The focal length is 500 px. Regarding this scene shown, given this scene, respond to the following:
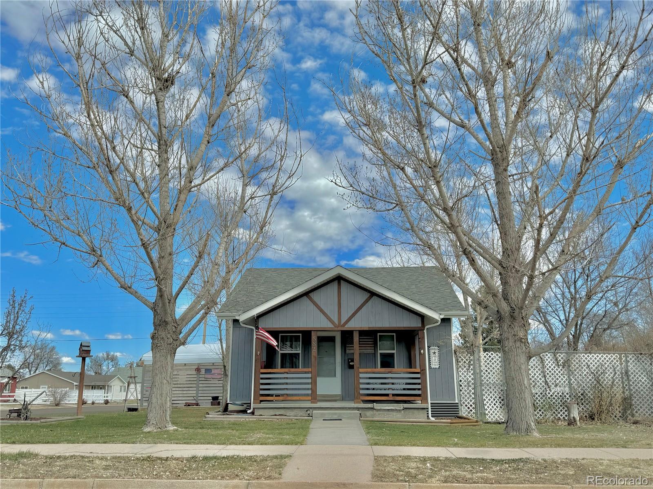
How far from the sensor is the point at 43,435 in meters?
10.0

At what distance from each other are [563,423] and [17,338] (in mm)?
20244

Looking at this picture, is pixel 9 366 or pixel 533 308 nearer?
pixel 533 308

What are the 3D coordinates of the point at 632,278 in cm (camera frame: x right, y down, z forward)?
(599, 67, 970)

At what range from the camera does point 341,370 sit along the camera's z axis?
16.8 m

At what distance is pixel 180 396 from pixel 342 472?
67.4 ft

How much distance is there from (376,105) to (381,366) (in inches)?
376

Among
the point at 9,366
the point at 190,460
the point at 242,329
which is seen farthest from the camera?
the point at 9,366

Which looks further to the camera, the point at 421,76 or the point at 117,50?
the point at 117,50

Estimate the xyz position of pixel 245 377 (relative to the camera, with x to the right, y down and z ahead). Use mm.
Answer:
(-2679, 4415, 16469)

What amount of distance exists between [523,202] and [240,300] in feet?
35.9

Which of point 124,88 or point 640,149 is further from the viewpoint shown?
point 124,88

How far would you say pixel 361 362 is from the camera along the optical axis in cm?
1675

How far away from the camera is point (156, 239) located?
1005cm

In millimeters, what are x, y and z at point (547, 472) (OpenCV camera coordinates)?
(2780, 2867, 6234)

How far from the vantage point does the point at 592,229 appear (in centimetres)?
1570

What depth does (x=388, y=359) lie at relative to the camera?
55.4 feet

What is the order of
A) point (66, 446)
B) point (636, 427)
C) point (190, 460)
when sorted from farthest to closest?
point (636, 427), point (66, 446), point (190, 460)

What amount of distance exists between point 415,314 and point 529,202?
6.90 m

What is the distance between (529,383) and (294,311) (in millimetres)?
7855

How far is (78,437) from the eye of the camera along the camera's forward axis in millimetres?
9477

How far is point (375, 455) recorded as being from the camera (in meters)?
7.21

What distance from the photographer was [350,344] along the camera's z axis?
54.7 feet
